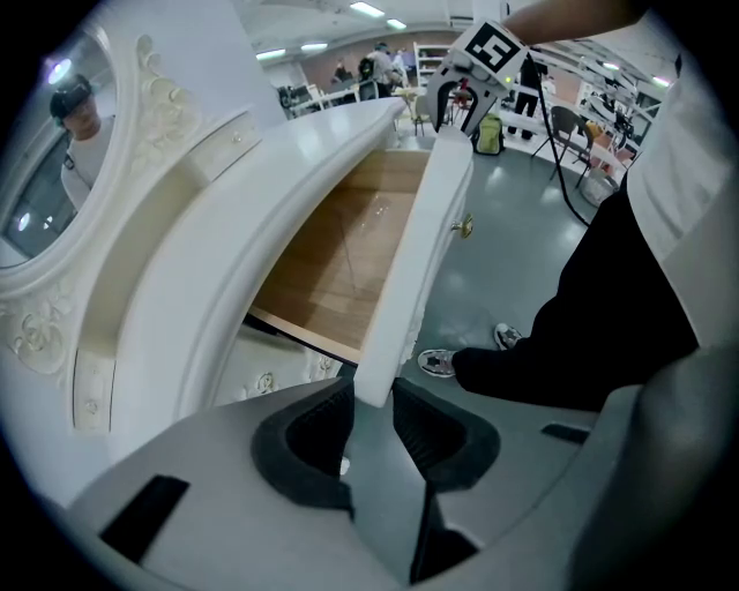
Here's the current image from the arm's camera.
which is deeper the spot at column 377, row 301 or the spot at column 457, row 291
spot at column 457, row 291

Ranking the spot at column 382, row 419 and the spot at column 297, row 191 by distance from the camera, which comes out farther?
spot at column 382, row 419

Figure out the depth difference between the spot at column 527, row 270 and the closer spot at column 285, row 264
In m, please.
0.553

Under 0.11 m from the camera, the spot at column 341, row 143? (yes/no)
no

